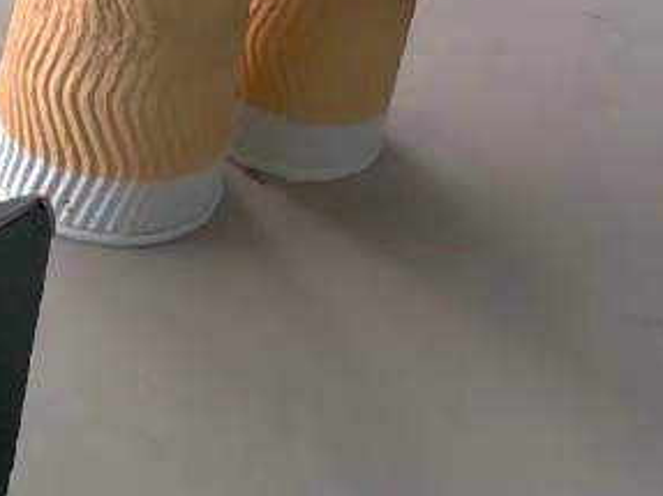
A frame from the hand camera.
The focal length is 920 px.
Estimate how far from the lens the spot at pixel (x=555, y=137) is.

0.347 m

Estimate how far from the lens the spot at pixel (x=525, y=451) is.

0.219 m

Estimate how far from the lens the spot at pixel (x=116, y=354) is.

0.203 m

